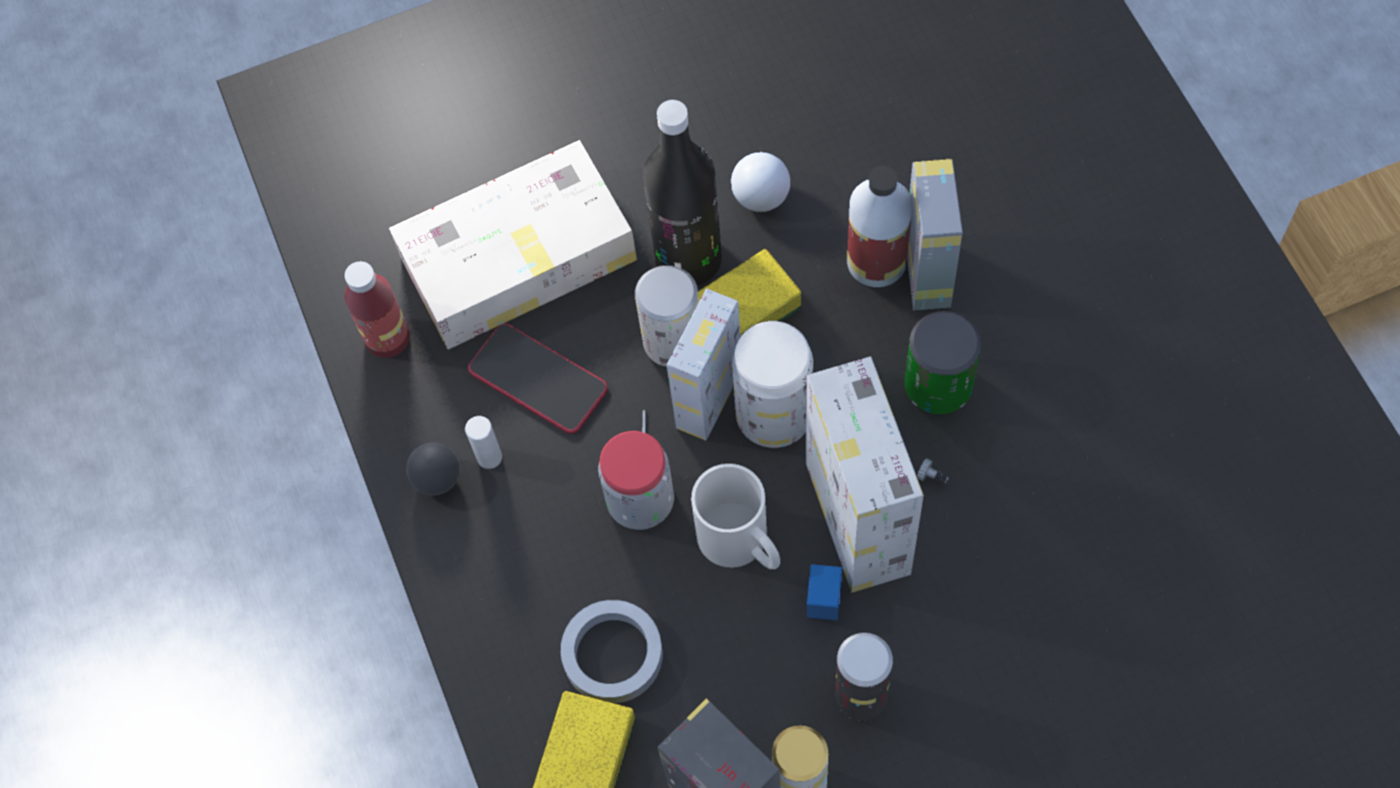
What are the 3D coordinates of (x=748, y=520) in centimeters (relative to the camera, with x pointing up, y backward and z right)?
(-13.5, -202.4, 5.2)

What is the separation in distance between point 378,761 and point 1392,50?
2013 mm

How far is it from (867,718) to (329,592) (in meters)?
1.20

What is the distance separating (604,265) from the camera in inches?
84.26

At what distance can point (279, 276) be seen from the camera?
10.193 ft

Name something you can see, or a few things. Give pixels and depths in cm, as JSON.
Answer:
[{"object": "cylinder", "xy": [483, 442], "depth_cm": 200.3}, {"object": "can", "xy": [863, 676], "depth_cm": 181.4}]

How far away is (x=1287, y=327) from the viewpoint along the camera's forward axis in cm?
209.2

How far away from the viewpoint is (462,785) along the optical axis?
2744 millimetres

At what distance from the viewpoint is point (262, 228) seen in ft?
10.32

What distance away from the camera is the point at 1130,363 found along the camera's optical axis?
2.08 m

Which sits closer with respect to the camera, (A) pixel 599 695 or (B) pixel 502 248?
(A) pixel 599 695

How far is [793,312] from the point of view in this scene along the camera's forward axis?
2127 mm

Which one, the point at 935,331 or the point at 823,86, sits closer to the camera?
the point at 935,331

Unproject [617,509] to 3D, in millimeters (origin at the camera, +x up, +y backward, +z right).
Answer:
(-121, -1986, -86)

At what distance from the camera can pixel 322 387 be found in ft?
9.91

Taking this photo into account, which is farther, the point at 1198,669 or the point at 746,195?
the point at 746,195

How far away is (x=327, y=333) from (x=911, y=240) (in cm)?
66.3

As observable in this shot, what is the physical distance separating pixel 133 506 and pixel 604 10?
1184 mm
